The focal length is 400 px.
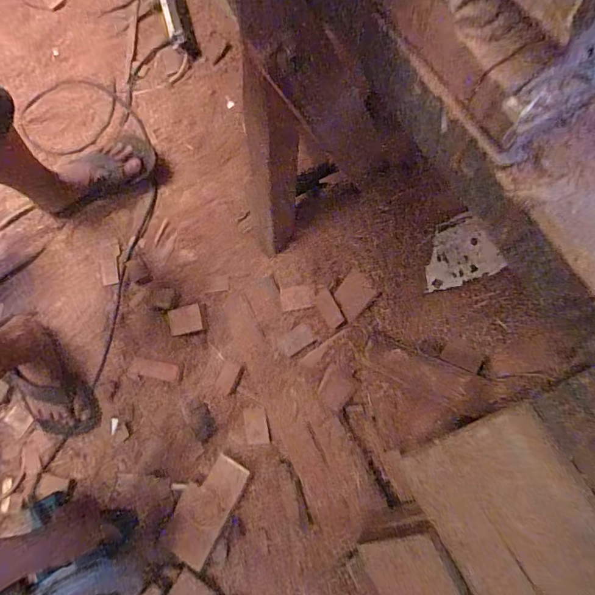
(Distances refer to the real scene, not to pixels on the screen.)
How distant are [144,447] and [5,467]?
0.302m

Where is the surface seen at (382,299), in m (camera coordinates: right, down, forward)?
(0.135, 0.003, 0.635)

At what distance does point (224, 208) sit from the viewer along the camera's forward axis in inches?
36.79

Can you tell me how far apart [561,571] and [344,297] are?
44.6 cm

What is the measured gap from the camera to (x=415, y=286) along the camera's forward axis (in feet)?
2.007

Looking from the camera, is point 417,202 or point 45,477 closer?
point 417,202

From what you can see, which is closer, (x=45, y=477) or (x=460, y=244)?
(x=460, y=244)

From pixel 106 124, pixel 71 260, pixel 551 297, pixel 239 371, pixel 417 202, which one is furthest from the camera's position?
pixel 106 124

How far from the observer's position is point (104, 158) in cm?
88.6

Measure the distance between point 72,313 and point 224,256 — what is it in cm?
35.6

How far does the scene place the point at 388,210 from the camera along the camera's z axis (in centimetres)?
61.1

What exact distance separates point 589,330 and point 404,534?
37.3 cm

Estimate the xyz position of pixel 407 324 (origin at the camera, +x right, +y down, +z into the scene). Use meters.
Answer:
(0.171, 0.042, 0.624)

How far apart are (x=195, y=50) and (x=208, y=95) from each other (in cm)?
13.3

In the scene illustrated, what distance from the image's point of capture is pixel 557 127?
21.9 cm

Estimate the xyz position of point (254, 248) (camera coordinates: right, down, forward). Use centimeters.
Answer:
(-9.3, -10.6, 86.5)

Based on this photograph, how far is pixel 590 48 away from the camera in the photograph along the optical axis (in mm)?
200

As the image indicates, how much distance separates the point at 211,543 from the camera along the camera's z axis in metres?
0.729

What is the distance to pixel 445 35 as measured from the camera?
213 mm

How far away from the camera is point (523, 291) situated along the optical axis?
1.754ft

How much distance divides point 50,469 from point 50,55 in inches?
40.41

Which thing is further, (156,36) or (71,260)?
(156,36)

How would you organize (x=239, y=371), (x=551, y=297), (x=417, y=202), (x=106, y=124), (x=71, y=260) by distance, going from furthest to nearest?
1. (x=106, y=124)
2. (x=71, y=260)
3. (x=239, y=371)
4. (x=417, y=202)
5. (x=551, y=297)
